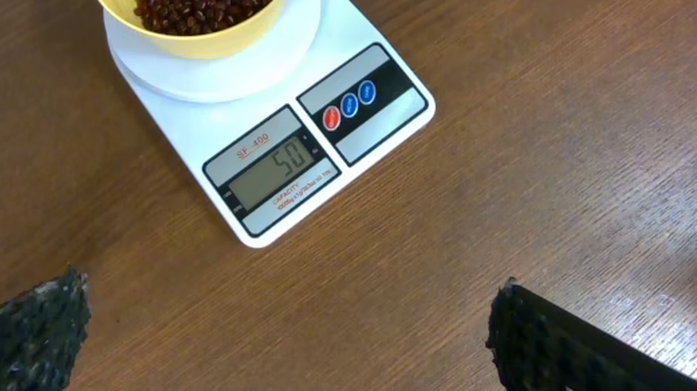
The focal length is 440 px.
What tool-frame translation puts the tip on the bowl seen at (x=201, y=43)?
Answer:
4.9 cm left / 2.3 cm up / 15.7 cm forward
Does the grey display seen at (x=274, y=170) lie left or right of the jaws?
Answer:
left
how far till the fingertips are even with the scale seen at (x=404, y=122)
Answer:
18.8 cm
